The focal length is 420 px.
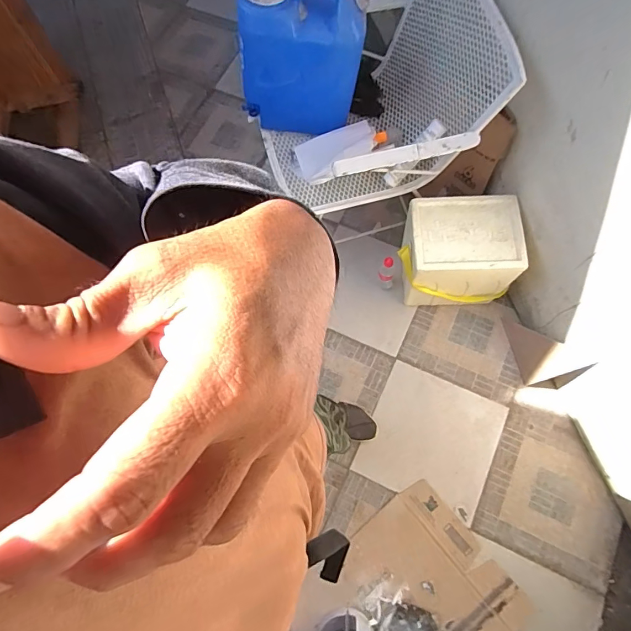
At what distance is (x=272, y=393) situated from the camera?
0.440ft

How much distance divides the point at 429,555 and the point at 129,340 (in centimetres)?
147.4

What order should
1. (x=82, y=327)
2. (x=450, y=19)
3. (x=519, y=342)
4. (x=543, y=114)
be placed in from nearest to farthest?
(x=82, y=327) → (x=543, y=114) → (x=450, y=19) → (x=519, y=342)

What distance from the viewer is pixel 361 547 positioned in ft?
4.44

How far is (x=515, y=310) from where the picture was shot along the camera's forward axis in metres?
1.55

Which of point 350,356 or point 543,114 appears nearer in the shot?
point 543,114

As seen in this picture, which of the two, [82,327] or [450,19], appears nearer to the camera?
[82,327]

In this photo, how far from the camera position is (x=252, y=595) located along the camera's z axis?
0.28 metres

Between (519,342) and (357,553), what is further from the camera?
(519,342)

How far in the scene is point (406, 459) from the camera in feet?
4.70

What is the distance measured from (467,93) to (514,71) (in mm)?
180

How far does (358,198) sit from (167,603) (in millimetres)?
1312

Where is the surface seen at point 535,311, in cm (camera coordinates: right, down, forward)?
(74.9, -1.2, 144.0)

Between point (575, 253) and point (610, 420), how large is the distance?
598 millimetres

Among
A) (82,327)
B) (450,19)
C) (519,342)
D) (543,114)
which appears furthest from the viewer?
(519,342)

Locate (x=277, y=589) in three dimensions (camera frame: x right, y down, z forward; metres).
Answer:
(-0.028, 0.200, 0.309)

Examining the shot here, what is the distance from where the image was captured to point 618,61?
34.25 inches

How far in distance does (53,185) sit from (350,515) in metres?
1.41

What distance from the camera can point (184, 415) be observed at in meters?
0.12

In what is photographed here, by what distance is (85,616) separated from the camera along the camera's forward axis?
15.8cm

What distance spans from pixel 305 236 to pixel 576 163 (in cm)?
117.7

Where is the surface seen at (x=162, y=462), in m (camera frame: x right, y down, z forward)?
(-0.040, 0.039, 0.112)

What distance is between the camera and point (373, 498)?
4.581ft
